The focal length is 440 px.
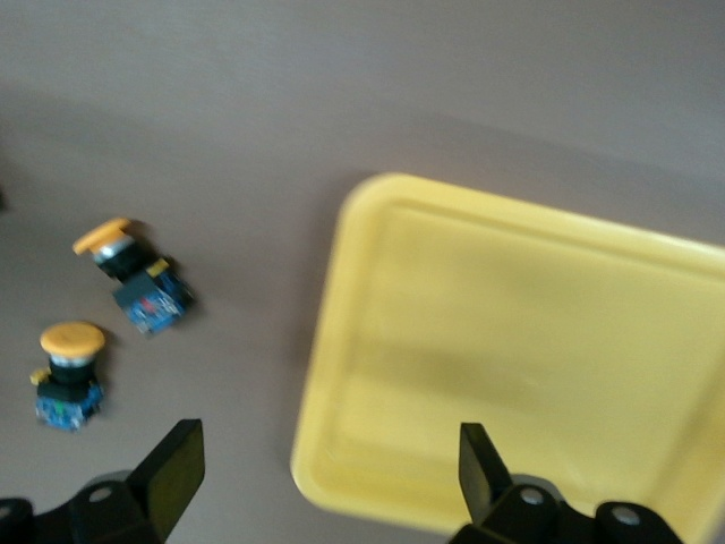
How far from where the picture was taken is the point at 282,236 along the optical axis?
31.0 centimetres

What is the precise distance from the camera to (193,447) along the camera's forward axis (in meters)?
0.14

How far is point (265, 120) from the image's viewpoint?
0.29 meters

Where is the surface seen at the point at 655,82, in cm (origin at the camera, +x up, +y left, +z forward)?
(12.1, -18.3, 27.4)

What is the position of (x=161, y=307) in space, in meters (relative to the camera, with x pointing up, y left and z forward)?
(-0.023, 0.139, 0.298)

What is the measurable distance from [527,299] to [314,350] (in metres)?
0.16

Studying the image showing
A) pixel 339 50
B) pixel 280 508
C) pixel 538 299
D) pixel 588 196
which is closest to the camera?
pixel 339 50

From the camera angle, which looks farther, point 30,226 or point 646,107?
point 30,226

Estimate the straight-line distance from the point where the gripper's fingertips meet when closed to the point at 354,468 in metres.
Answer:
0.22

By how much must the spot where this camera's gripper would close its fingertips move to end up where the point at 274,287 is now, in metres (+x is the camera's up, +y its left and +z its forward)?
(0.050, 0.055, 0.157)

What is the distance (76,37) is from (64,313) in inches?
7.67

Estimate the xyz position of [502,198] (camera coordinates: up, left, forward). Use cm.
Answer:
(4.7, -8.6, 27.4)

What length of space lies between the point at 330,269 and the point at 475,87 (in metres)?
0.15

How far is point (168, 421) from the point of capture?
1.176 ft

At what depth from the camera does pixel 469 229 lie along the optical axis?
30.3 cm

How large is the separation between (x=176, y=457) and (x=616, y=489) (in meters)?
0.38

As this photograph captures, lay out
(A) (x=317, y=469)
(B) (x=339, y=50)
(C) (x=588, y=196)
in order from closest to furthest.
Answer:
(B) (x=339, y=50) → (C) (x=588, y=196) → (A) (x=317, y=469)

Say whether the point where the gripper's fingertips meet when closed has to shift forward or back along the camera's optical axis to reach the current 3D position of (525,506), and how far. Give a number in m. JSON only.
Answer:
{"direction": "back", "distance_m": 0.063}

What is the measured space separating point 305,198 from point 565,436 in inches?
10.95

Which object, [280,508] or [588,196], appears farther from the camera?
[280,508]

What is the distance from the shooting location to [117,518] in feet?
0.32

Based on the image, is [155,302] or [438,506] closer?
[155,302]

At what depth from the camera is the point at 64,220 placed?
1.020 ft

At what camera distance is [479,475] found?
121 mm

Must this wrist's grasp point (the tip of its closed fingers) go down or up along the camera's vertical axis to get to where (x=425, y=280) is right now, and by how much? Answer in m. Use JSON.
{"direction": "up", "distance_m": 0.055}

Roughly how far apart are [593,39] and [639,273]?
0.527 feet

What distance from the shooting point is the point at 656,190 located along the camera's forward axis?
29.3 centimetres
